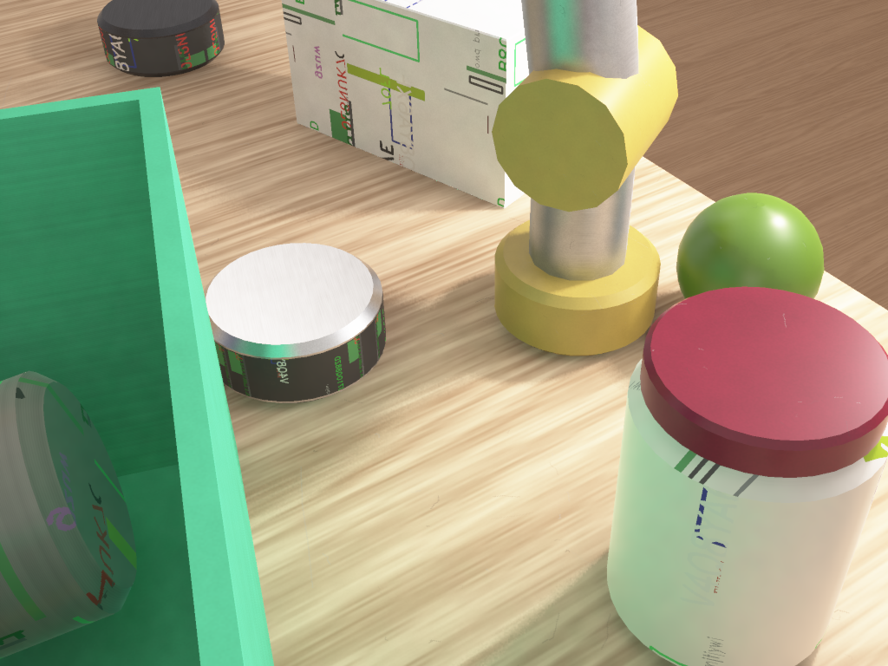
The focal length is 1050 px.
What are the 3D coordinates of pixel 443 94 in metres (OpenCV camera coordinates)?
(0.000, -0.132, 0.581)

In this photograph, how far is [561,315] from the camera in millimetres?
479

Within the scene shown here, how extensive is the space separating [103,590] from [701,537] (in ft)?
0.60

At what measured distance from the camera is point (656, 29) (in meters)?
2.99

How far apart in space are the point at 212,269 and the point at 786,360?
0.33 meters

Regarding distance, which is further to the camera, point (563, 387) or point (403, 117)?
point (403, 117)

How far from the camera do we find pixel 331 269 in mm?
498

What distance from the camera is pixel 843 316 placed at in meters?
0.33

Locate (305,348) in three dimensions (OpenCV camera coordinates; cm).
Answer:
(-6.0, 0.7, 45.7)

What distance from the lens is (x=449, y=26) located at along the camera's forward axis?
1.813 ft

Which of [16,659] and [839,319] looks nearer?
[839,319]

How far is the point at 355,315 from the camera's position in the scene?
1.543 ft

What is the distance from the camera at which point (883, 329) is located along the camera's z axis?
1.668ft

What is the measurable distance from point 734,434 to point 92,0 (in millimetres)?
725

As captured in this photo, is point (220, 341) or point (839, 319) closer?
point (839, 319)

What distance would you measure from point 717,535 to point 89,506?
0.640ft

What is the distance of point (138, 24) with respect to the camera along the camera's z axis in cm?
72.2

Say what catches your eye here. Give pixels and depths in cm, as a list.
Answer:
- box [411,81]: 59.3 cm
- can [160,35]: 71.6 cm
